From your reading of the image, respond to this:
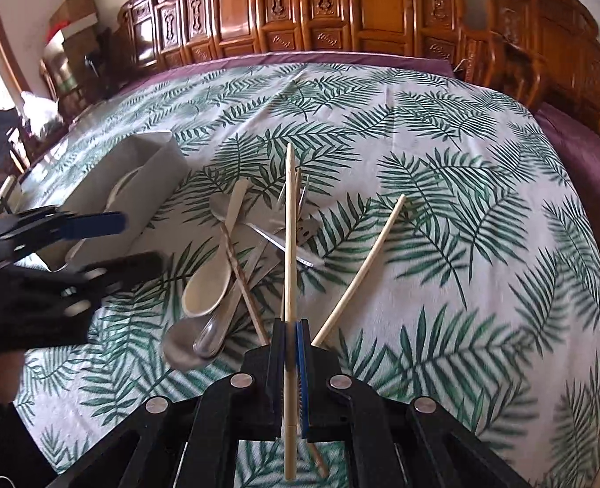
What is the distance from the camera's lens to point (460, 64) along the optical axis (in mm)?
699

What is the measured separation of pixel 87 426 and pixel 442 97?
646 mm

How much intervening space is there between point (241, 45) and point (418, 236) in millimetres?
1374

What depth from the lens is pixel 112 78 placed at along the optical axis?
1.274 meters

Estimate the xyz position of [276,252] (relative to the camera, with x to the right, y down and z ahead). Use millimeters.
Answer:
(-19, 7, 221)

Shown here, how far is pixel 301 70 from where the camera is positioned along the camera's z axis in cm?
49.5

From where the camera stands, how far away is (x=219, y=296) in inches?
7.57

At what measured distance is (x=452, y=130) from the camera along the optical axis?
31.0cm

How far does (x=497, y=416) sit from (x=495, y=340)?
5.7 cm

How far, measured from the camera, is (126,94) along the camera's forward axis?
70.4cm

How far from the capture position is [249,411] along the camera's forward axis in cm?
6.7

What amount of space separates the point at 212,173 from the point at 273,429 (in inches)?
11.39

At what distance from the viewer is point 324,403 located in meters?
0.072

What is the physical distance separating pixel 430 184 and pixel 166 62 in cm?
172.8

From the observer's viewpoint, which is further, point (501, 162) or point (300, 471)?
point (501, 162)

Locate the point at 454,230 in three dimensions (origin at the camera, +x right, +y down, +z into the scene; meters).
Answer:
(0.138, -0.014, 0.214)

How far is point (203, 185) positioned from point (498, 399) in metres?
0.344

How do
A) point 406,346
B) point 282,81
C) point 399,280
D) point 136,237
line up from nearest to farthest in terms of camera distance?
point 406,346 → point 399,280 → point 136,237 → point 282,81

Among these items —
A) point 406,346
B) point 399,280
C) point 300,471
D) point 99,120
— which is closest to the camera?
point 300,471

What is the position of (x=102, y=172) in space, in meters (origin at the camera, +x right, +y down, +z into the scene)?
(-0.268, -0.103, 0.289)

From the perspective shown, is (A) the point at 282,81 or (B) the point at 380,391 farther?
(A) the point at 282,81

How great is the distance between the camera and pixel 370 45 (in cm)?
90.5
